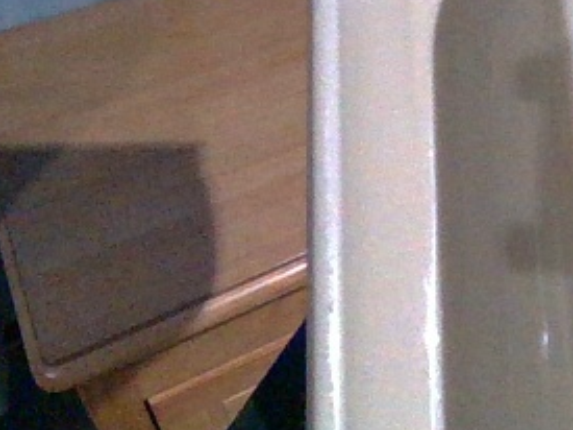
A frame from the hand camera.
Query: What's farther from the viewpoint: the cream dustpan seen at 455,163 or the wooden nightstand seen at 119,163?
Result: wooden nightstand
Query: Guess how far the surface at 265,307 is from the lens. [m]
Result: 0.593
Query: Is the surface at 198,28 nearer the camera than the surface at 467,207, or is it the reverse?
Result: surface at 467,207
